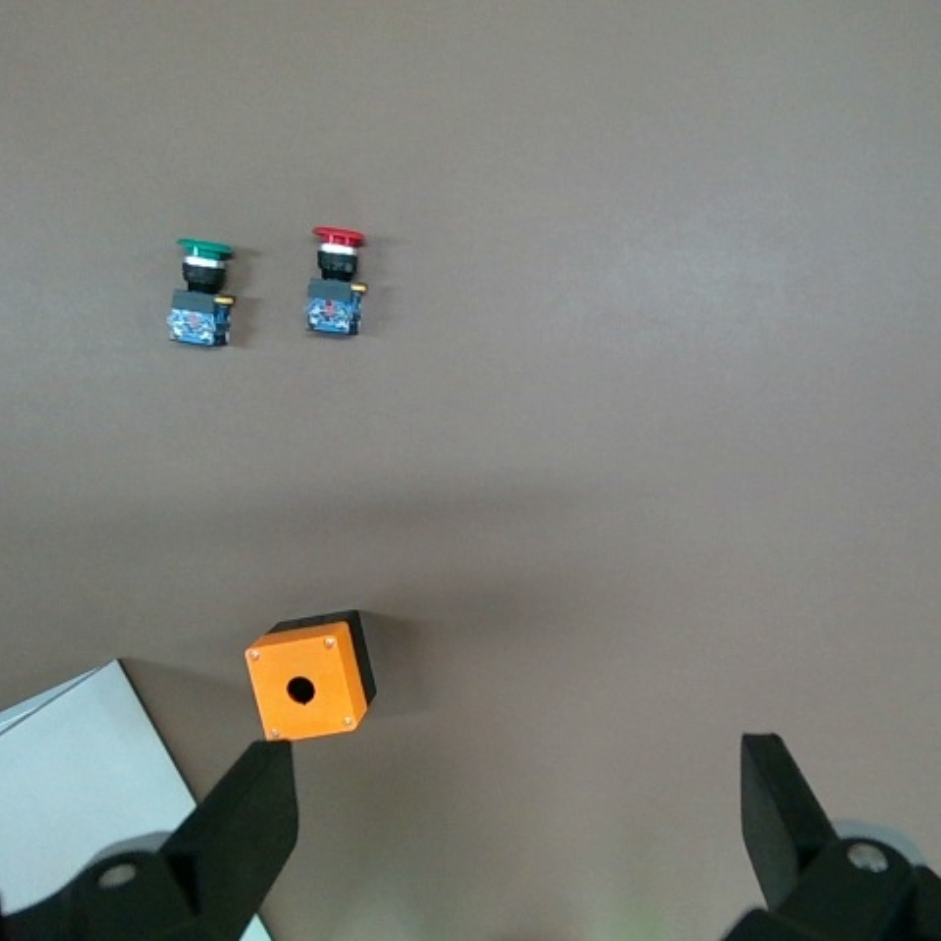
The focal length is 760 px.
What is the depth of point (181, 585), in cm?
62.9
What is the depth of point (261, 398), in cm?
60.8
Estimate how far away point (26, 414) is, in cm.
61.0
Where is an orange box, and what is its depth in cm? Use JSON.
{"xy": [310, 667], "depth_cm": 57.2}
